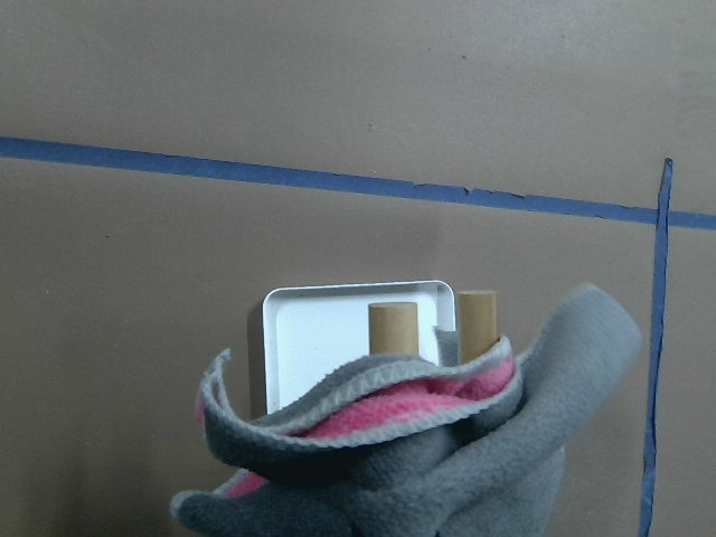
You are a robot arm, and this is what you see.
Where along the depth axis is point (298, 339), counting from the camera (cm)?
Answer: I'd say 28.3 centimetres.
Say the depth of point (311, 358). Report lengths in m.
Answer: Close to 0.284 metres.
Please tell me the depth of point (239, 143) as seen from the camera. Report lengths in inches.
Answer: Roughly 11.0 inches from the viewpoint.
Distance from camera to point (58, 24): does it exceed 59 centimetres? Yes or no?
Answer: No
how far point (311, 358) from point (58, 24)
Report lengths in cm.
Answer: 21.5 centimetres
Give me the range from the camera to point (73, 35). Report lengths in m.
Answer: About 0.263 metres.
